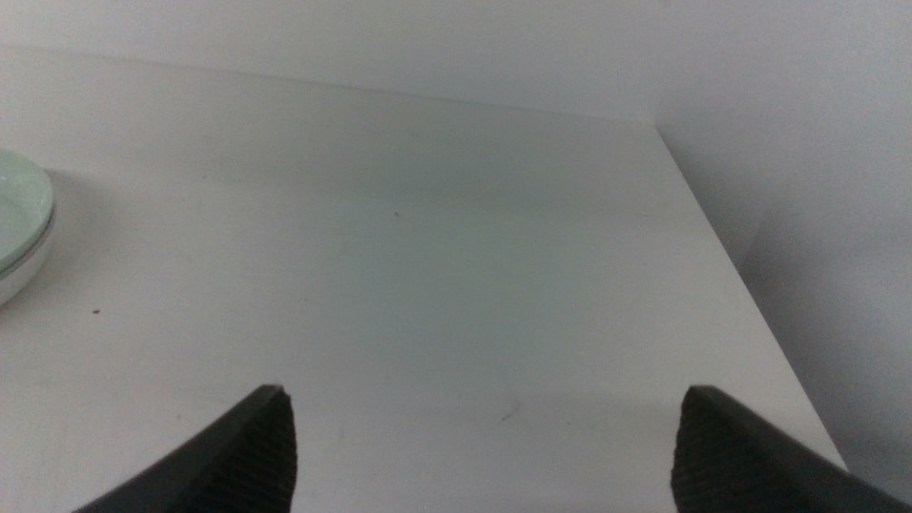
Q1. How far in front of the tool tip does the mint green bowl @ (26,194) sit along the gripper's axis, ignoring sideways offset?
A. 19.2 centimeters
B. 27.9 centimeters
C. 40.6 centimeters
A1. B

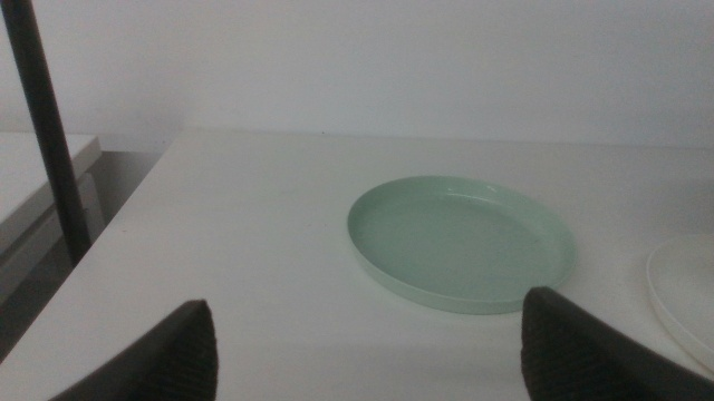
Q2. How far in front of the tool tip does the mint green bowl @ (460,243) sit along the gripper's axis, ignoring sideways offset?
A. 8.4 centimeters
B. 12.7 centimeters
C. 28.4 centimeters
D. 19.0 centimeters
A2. C

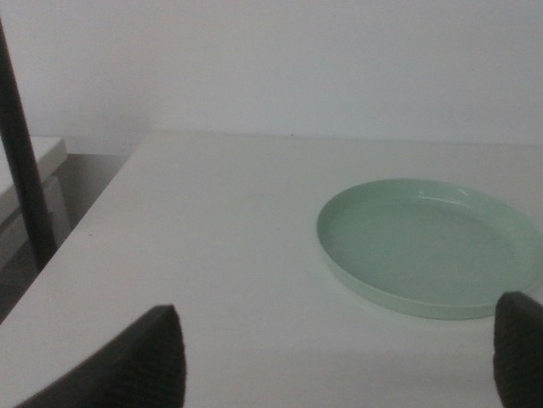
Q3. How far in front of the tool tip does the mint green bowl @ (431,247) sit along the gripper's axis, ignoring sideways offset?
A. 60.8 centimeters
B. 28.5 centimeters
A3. B

